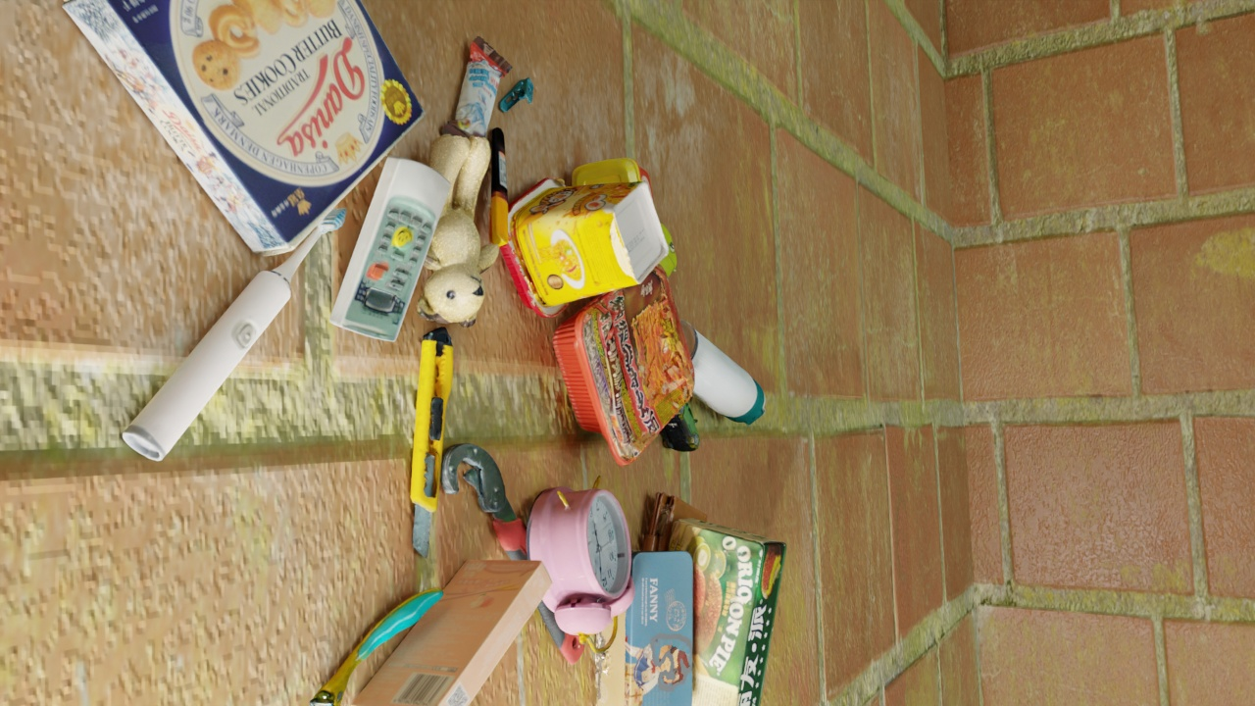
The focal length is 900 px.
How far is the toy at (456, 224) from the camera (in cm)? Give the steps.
Edge pixels: (470, 136), (453, 323)
Real size across the line of sight ≈ 15.3 cm
Apparent size = √((470 − 453)² + (323 − 136)²) = 188 px
Depth = focal length × real size ÷ apparent size = 900 × 15.3 ÷ 188 = 73.2 cm
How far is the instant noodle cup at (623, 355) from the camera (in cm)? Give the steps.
Edge pixels: (594, 298), (641, 454)
Real size across the line of sight ≈ 16.8 cm
Apparent size = √((641 − 594)² + (454 − 298)²) = 163 px
Depth = focal length × real size ÷ apparent size = 900 × 16.8 ÷ 163 = 92.8 cm
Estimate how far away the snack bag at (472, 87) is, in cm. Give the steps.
Edge pixels: (484, 39), (453, 135)
Real size across the line of sight ≈ 8.9 cm
Apparent size = √((484 − 453)² + (135 − 39)²) = 101 px
Depth = focal length × real size ÷ apparent size = 900 × 8.9 ÷ 101 = 79.3 cm
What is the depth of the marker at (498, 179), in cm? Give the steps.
Edge pixels: (498, 127), (499, 246)
Real size across the line of sight ≈ 10.7 cm
Apparent size = √((499 − 498)² + (246 − 127)²) = 119 px
Depth = focal length × real size ÷ apparent size = 900 × 10.7 ÷ 119 = 80.9 cm
